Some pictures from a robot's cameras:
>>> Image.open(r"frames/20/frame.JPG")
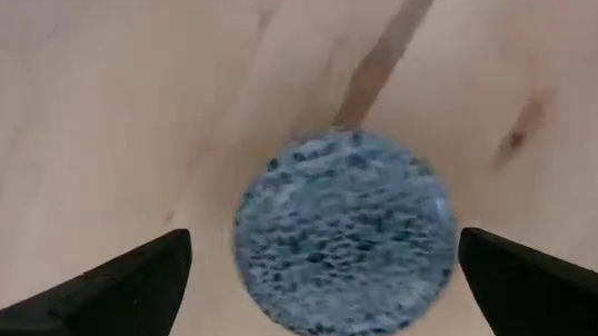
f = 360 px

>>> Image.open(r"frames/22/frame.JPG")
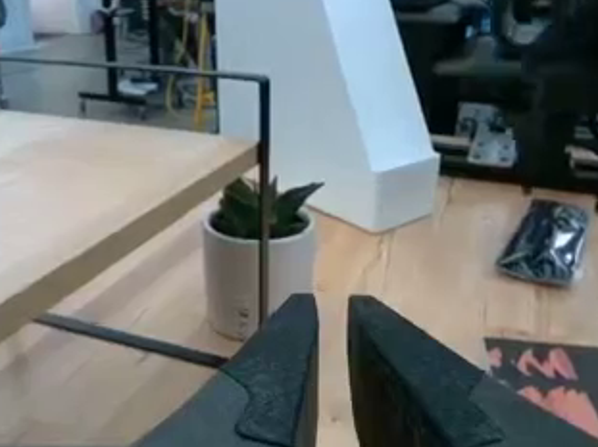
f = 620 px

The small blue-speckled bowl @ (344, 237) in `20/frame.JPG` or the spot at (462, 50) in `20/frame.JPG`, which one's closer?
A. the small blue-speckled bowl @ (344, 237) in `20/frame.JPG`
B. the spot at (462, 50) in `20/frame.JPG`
A. the small blue-speckled bowl @ (344, 237) in `20/frame.JPG`
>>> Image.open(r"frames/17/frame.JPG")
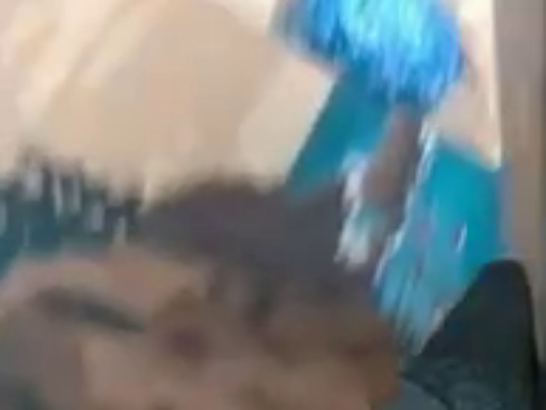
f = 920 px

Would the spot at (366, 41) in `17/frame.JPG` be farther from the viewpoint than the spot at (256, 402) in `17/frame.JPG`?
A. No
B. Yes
B. Yes
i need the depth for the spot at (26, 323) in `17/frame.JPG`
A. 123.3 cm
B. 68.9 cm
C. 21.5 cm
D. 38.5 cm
C. 21.5 cm
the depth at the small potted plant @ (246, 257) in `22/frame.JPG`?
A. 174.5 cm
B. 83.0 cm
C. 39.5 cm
C. 39.5 cm
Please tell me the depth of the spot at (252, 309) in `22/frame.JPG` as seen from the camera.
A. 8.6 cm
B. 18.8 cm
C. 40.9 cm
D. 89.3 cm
C. 40.9 cm
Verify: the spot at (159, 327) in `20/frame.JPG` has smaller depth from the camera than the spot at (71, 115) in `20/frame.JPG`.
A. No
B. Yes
B. Yes
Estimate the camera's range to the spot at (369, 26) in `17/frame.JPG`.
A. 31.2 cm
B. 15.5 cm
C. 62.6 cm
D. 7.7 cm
A. 31.2 cm
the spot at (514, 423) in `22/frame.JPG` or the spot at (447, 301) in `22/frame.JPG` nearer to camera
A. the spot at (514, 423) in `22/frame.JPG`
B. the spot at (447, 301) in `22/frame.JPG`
A. the spot at (514, 423) in `22/frame.JPG`
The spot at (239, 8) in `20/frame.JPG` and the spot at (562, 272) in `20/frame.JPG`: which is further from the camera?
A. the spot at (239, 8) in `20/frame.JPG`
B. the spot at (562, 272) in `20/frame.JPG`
A. the spot at (239, 8) in `20/frame.JPG`
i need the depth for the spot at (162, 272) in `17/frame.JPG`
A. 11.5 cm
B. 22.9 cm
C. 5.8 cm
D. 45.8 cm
B. 22.9 cm
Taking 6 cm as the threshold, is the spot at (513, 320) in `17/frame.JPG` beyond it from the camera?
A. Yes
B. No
A. Yes
